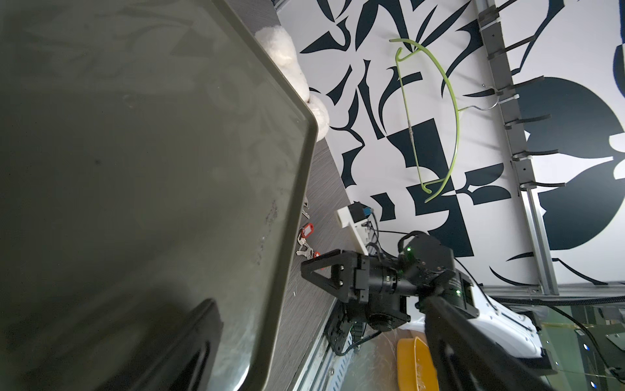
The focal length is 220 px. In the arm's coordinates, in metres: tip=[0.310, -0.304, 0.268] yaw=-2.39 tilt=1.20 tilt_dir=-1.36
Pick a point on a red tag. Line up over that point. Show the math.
Red tag: pixel (306, 232)
Spot straight below the gripper: (252, 310)
Offset right in the image: about 0.289 m
Offset up in the image: about 0.139 m
Image right, in the arm's axes = (cos(yaw), sin(yaw)) = (cos(-2.39), sin(-2.39)) = (-0.731, -0.683)
Image up, in the arm's axes = (-sin(yaw), cos(yaw)) = (0.683, -0.731)
Move = offset right * image right + offset up * image up = 0.289 * (-0.731, -0.683) + 0.139 * (0.683, -0.731) = (-0.116, -0.299) m
Target = tip + move = (0.310, -0.304) + (-0.116, -0.299) = (0.194, -0.603) m
Length of the move = sqrt((-0.116)^2 + (-0.299)^2) = 0.321 m
Lined up before the move (within 0.02 m)? 0.321 >= 0.02, so no
